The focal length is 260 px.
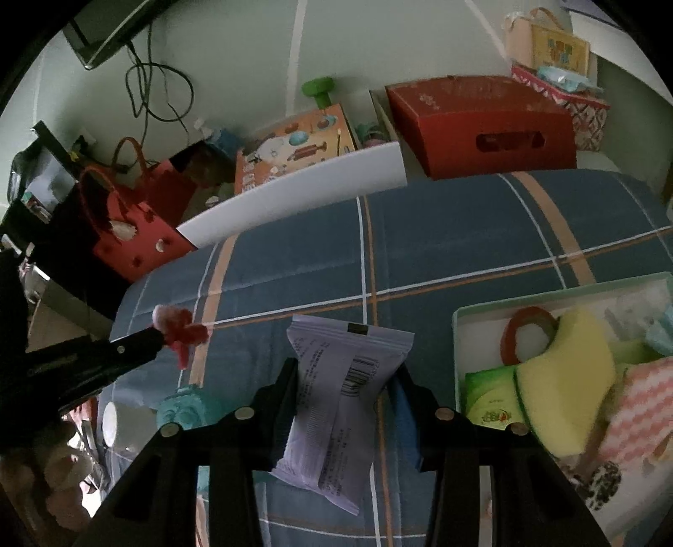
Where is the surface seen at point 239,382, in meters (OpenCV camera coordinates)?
(-0.105, 0.088, 0.243)

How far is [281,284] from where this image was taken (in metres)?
0.29

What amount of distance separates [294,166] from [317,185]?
80 mm

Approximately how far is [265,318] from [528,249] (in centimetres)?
28.7

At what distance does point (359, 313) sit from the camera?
23.8 cm

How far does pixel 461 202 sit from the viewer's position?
26.5 cm

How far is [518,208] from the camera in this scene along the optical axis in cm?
23.4

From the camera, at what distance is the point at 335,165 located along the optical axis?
322mm

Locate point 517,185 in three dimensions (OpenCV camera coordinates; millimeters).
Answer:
(224, -142, 250)

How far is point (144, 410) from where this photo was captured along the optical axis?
0.20 m

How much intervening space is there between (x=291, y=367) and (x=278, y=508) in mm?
172

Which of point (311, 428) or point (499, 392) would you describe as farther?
point (499, 392)

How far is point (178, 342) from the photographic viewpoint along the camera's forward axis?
16.1 centimetres

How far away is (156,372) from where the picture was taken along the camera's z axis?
28.8 centimetres

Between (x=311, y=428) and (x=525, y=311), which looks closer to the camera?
(x=311, y=428)

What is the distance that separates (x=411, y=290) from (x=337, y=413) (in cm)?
15.4

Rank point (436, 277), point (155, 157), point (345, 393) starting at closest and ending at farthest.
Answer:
1. point (345, 393)
2. point (436, 277)
3. point (155, 157)

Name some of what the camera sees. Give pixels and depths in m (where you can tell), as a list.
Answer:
- yellow sponge (568, 374)
- pale lilac plastic packet (340, 395): 0.105 m
- pale green shallow box (456, 336)
